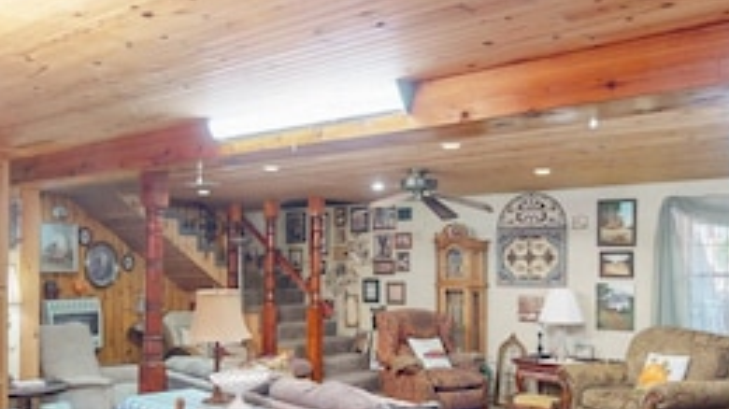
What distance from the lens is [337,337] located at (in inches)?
342

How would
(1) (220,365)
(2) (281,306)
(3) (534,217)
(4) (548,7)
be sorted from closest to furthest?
1. (4) (548,7)
2. (1) (220,365)
3. (3) (534,217)
4. (2) (281,306)

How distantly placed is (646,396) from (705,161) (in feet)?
5.77

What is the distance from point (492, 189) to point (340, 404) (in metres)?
4.15

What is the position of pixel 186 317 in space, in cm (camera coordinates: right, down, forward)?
(-216, 139, 851)

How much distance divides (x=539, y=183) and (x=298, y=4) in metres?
4.94

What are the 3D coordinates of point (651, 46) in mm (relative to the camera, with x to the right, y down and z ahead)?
(945, -509, 2625)

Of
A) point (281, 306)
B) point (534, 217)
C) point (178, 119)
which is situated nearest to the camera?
point (178, 119)

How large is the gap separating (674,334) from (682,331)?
67 millimetres

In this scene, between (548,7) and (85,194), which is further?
(85,194)

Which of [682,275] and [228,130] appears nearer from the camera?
[228,130]

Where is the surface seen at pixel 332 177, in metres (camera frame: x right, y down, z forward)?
(-0.30, -0.19, 6.26)

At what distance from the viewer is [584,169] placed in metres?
5.94

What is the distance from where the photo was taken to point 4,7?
2.18 meters

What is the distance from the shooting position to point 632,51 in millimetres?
2669

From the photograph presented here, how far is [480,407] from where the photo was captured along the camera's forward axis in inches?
272

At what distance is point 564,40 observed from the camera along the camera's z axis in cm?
268

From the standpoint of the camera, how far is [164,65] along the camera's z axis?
2838mm

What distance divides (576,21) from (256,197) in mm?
5813

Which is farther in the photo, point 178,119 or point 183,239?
point 183,239

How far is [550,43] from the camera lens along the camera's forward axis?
2.70 metres

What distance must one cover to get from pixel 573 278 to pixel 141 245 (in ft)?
15.8

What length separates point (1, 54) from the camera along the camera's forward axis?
2629 mm
